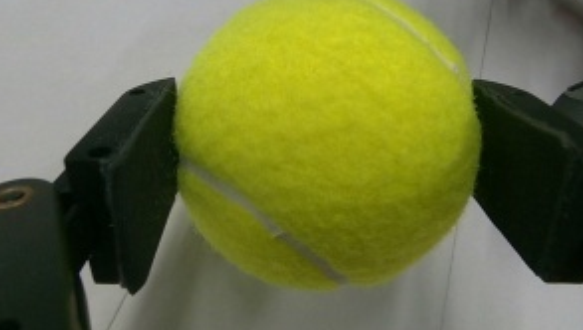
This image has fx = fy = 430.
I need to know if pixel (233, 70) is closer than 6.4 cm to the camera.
no

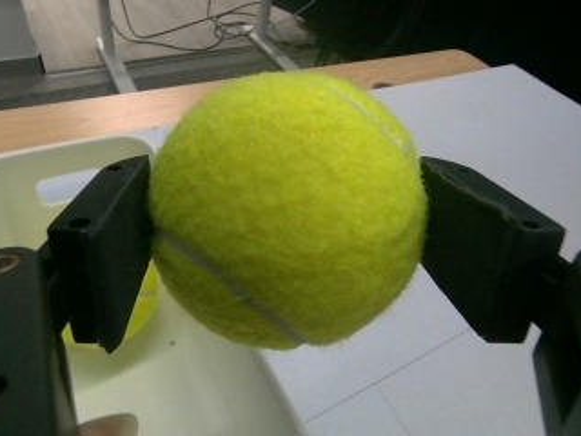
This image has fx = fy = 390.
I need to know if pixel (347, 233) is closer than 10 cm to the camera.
yes

